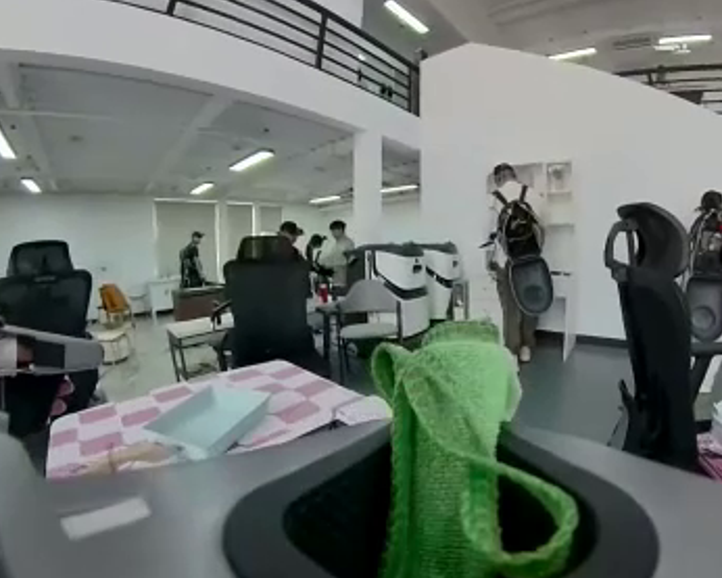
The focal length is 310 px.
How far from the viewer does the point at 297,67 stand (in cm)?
262.9

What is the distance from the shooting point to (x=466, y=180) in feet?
10.998

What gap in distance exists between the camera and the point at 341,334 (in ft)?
7.746

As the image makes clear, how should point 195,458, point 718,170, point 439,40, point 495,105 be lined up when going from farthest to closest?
point 439,40, point 495,105, point 718,170, point 195,458

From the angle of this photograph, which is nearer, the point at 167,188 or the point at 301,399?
the point at 301,399

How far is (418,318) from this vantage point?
2.939 meters

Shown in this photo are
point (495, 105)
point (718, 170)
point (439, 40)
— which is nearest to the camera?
point (718, 170)

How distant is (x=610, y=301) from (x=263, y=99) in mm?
3712

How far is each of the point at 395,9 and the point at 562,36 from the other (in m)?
4.062

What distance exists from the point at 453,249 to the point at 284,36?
2.874 m

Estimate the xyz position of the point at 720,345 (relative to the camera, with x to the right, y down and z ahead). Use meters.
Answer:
(1.153, 0.216, 0.598)

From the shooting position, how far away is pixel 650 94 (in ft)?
5.951

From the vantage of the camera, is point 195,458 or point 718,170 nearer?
point 195,458

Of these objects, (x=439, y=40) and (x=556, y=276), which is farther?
(x=439, y=40)

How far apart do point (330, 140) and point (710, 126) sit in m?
4.565

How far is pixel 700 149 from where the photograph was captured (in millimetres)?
1582

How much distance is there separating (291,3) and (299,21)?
223 mm

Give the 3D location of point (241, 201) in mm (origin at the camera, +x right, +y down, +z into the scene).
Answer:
(-2377, -1658, 6111)

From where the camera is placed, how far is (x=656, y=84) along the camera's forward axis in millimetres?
2704

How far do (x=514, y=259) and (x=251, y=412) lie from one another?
85.03 inches

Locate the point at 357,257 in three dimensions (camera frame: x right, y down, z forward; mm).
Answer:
(-33, -286, 2914)

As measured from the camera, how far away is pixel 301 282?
199.4cm

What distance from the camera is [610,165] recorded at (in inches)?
86.87
